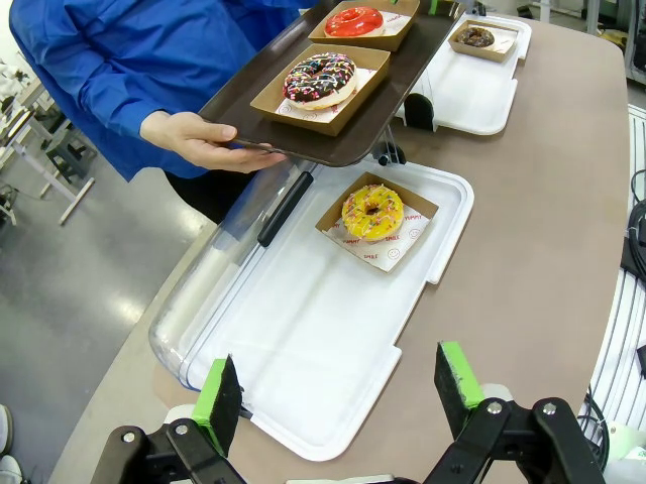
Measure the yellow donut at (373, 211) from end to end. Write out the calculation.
Physical size ≈ 9.1 cm
Opposite edges: (345, 226), (399, 199)
Size in the image = √((399 − 345)² + (226 − 199)²) = 60 px
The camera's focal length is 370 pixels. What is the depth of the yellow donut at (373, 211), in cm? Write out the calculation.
Distance = focal length × physical size ÷ size in the image = 370 × 9.1 ÷ 60 = 56.1 cm
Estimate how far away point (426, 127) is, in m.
0.628
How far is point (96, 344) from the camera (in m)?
1.808
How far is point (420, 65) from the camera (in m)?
0.435
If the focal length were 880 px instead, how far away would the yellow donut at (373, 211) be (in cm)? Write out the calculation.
Distance = focal length × physical size ÷ size in the image = 880 × 9.1 ÷ 60 = 133.5 cm
